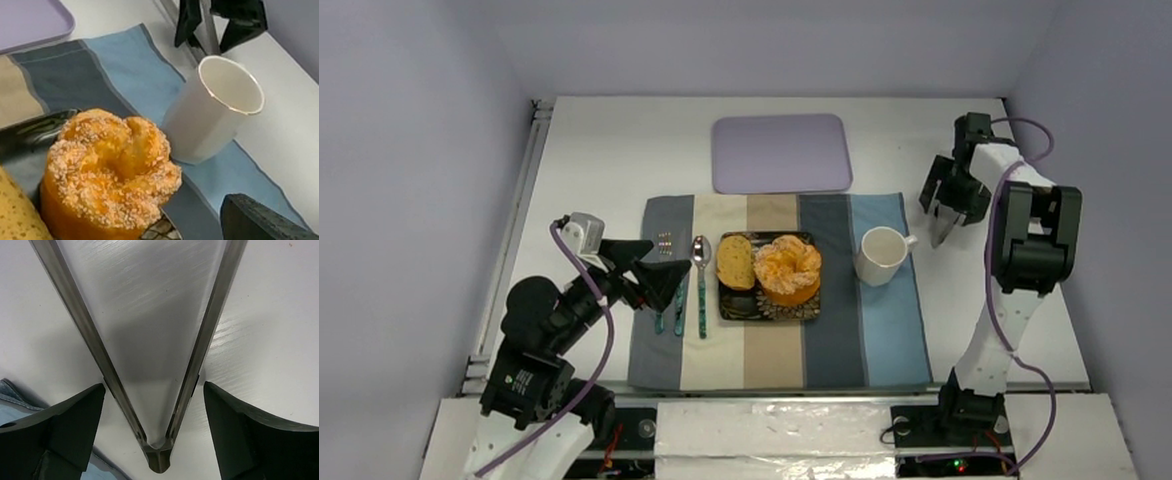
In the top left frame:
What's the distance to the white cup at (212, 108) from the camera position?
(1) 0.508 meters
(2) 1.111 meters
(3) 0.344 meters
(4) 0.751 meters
(1)
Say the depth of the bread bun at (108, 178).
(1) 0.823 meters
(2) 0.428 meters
(2)
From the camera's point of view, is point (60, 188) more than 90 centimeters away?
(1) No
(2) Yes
(1)
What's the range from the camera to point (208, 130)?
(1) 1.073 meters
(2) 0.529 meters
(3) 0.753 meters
(2)
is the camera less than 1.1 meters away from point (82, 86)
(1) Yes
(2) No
(1)
